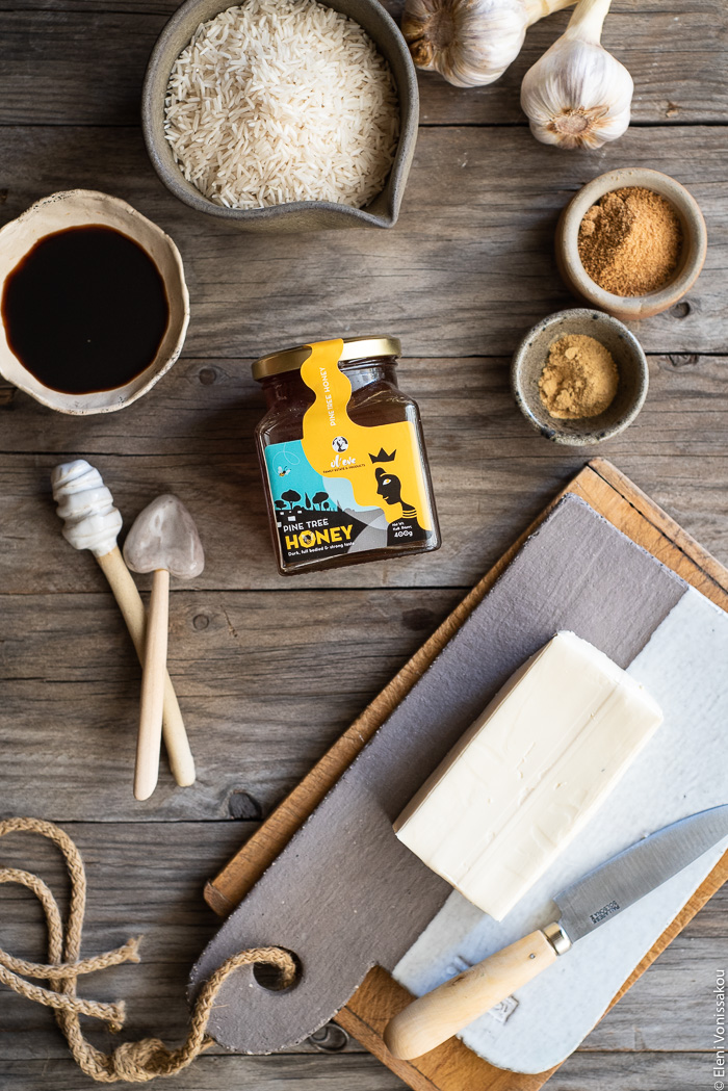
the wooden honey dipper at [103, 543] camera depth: 17 inches
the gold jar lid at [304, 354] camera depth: 16 inches
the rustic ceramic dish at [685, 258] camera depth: 16 inches
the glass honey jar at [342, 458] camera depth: 16 inches
